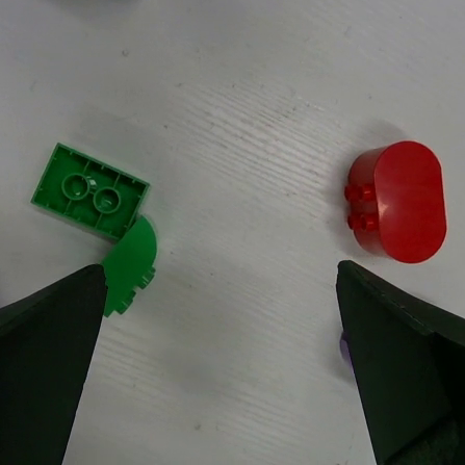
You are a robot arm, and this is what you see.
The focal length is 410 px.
Is the gripper's aim off the green lego seen at (79, 188) by no more than 0.033 m?

No.

The red round lego seen at (393, 191) - right of the hand or not?

Yes.

What is the projected distance from the fingertips to the red round lego seen at (393, 191) along the approach direction? Reply in plain English.

Still 0.063 m.

How much more must the gripper move forward for its fingers to be level with the green lego seen at (79, 188)? Reply in plain English.

About 0.060 m.

